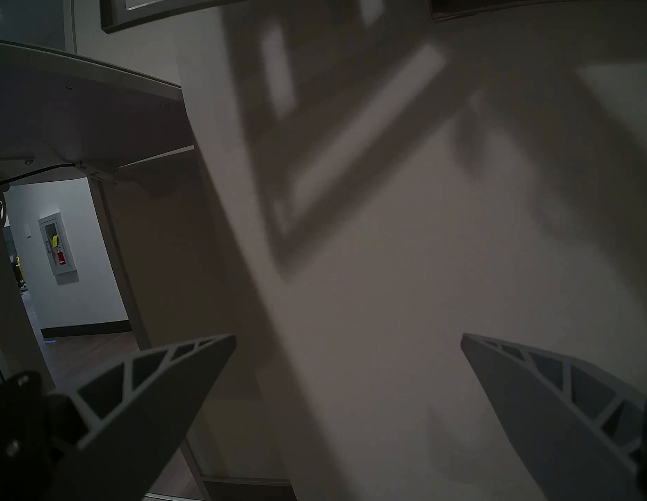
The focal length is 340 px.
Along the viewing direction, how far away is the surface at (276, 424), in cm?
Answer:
44 centimetres.
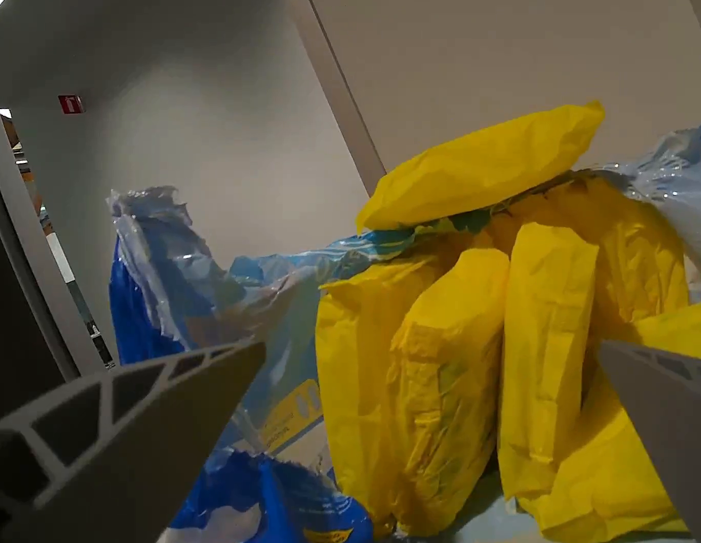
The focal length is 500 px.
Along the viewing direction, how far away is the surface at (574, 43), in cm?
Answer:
54 centimetres.
